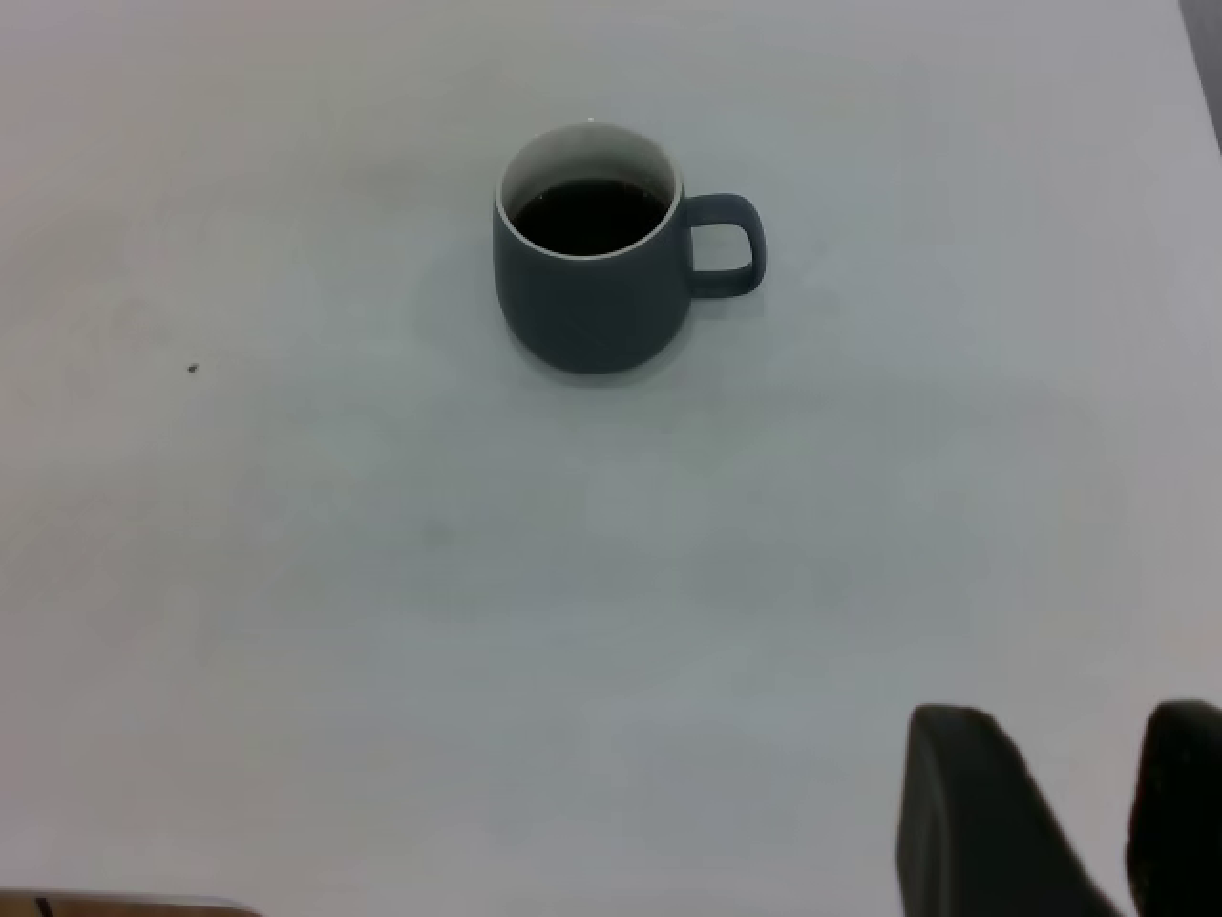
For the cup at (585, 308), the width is 105 millimeters.
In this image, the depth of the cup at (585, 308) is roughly 518 millimeters.
